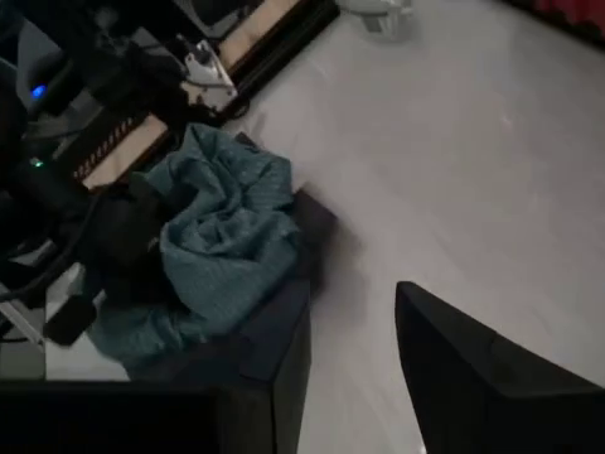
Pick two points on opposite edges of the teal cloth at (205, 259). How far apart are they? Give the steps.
Real span ≈ 19.6 cm
Opposite edges: (172, 350), (247, 147)
Apparent span = sqrt((247 - 172)^2 + (350 - 147)^2) = 216 px
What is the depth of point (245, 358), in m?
0.065
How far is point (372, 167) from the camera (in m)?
0.416
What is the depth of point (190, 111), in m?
0.562
